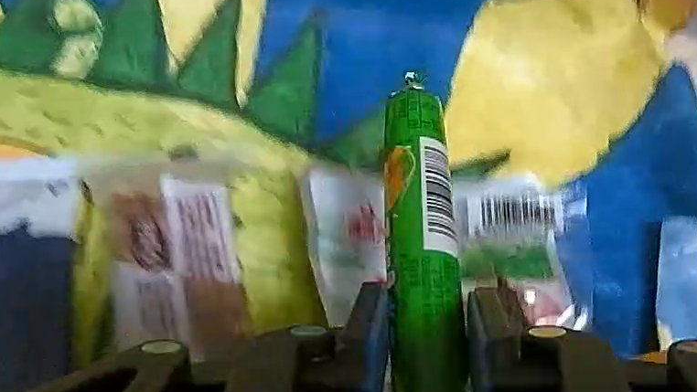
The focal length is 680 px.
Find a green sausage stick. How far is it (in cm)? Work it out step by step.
Position in the image: (421, 236)
Opposite edges: (391, 280), (461, 277)
Apparent span = sqrt((461 - 391)^2 + (280 - 277)^2) = 70 px
Actual span: about 1.5 cm
Distance from the camera = focal length * actual span / apparent span = 680 * 1.5 / 70 = 14.6 cm
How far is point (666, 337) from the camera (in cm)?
22.9
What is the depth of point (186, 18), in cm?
25.6
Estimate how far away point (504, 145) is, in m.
0.276
